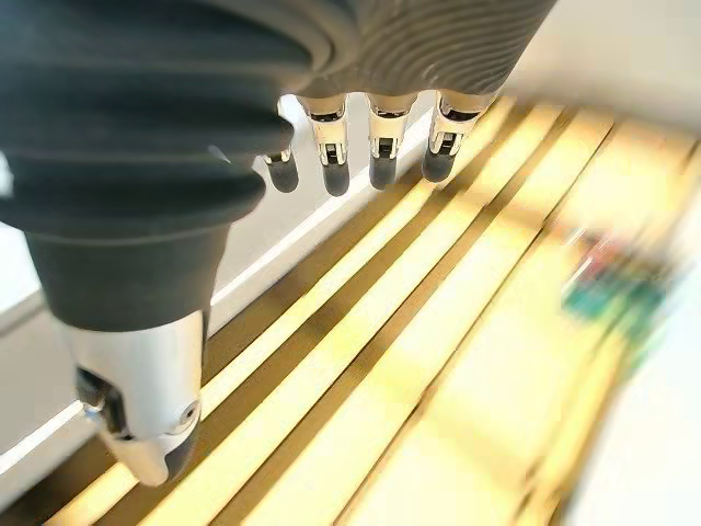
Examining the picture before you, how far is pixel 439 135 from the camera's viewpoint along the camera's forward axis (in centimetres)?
14.6

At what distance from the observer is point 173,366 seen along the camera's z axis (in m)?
0.066

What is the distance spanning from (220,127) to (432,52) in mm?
54

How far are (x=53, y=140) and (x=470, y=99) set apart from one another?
104mm

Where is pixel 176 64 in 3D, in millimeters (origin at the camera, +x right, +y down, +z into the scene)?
(-19, -27, 43)

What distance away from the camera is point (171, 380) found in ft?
0.222

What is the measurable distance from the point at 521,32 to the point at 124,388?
4.35 inches

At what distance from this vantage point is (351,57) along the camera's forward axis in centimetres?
7.2

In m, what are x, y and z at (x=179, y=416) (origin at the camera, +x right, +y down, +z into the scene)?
(-0.032, 0.029, 0.073)

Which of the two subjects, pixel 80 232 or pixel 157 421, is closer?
pixel 80 232

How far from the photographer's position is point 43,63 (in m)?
0.039

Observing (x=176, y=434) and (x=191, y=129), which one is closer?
(x=191, y=129)

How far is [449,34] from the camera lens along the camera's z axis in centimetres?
7.3

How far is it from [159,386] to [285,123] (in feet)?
0.179

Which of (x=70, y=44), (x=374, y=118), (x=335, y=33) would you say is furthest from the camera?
(x=374, y=118)

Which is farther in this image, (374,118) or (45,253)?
(374,118)

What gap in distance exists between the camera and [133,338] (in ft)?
0.193

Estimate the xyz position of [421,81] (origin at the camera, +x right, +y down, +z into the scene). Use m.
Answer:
(0.022, -0.049, 0.088)

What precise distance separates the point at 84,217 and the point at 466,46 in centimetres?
8.2

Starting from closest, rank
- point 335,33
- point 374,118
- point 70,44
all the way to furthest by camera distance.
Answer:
point 70,44 < point 335,33 < point 374,118

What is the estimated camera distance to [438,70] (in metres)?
0.084

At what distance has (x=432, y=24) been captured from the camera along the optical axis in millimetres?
69
